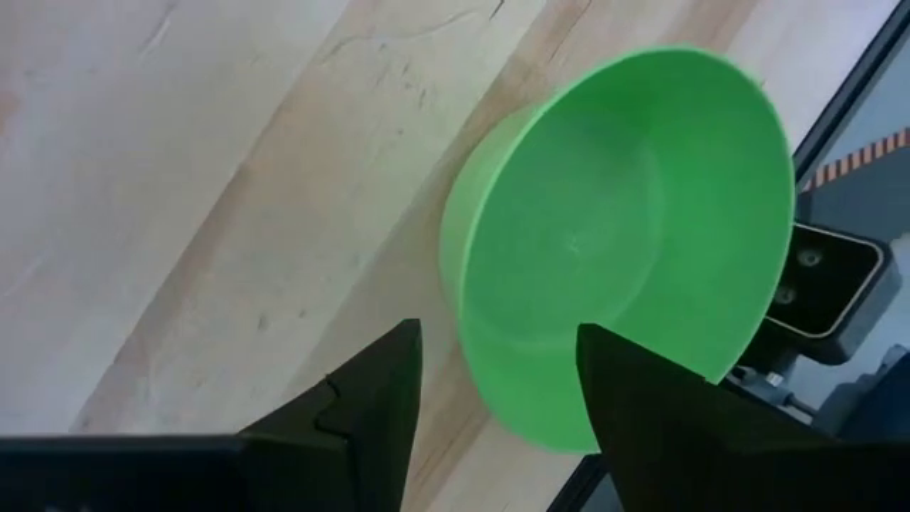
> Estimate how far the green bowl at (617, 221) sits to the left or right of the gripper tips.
5.2 cm right
